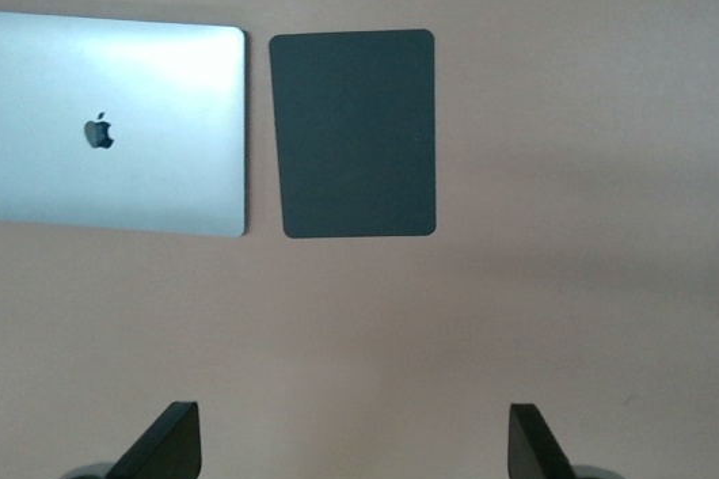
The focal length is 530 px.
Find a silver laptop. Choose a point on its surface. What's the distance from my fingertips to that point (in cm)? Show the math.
Where the fingertips would meet: at (353, 431), depth ≈ 16.4 cm
Silver laptop: at (91, 121), depth ≈ 53.5 cm
Ahead = object depth − fingertip depth = 53.5 − 16.4 = 37.1 cm
Right of the fingertips ≈ -29.2 cm
Down from the fingertips ≈ -17.6 cm
Total distance = √(ahead² + right² + down²) = √(37.1² + (-29.2)² + (-17.6)²) = 50.4 cm
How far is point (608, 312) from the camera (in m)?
0.587
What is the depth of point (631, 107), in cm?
52.8
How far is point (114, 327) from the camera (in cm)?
60.3
